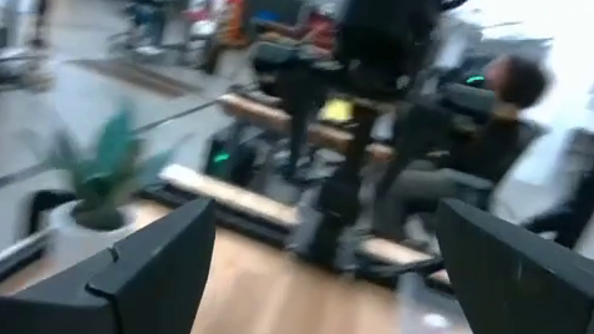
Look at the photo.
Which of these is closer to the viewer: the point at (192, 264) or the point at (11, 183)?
the point at (192, 264)

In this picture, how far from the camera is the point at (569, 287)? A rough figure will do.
about 0.06 m

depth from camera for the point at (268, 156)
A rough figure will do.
about 2.80 m

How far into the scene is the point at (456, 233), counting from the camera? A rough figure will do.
about 0.10 m

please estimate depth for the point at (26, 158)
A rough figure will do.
about 2.49 m

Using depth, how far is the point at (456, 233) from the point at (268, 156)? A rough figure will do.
about 2.71 m

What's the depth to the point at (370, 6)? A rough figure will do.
about 0.29 m

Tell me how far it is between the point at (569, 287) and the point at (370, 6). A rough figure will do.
about 0.27 m

